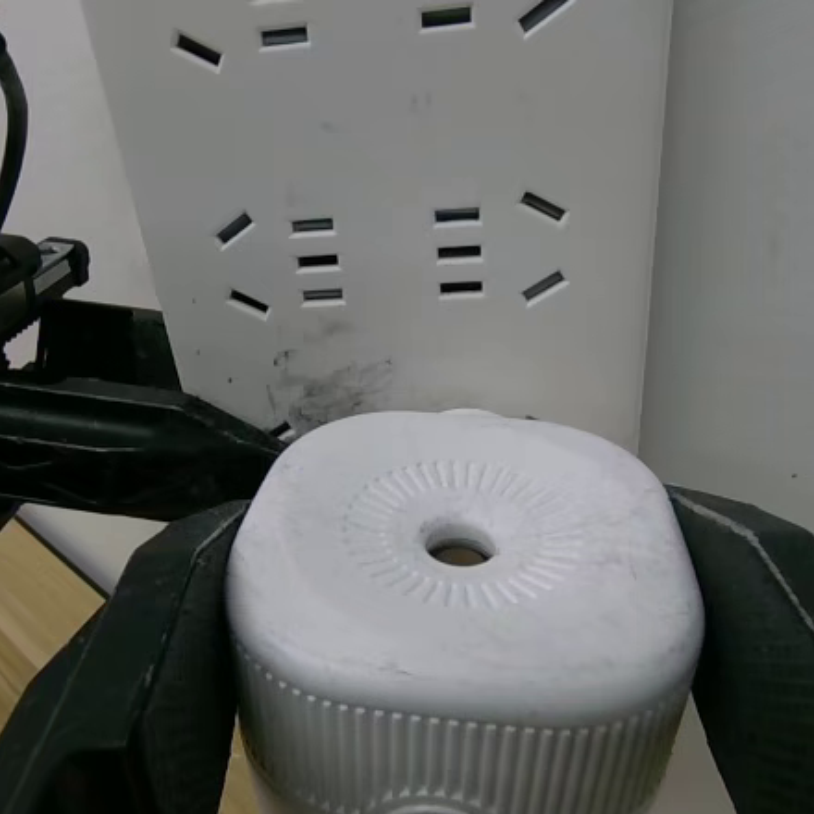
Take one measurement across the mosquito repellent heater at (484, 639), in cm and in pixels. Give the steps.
Physical size ~ 5.1 cm
Opposite edges: (240, 669), (704, 612)
Size in the image = sqrt((704 - 240)**2 + (669 - 612)**2) = 467 px
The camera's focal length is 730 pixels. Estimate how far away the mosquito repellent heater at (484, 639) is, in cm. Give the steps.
Distance from the camera = focal length * physical size / size in the image = 730 * 5.1 / 467 = 8.0 cm
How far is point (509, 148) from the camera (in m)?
0.11
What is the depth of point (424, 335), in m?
0.12
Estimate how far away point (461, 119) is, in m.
0.10
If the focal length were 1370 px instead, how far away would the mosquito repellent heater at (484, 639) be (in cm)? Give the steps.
Distance from the camera = focal length * physical size / size in the image = 1370 * 5.1 / 467 = 15.0 cm
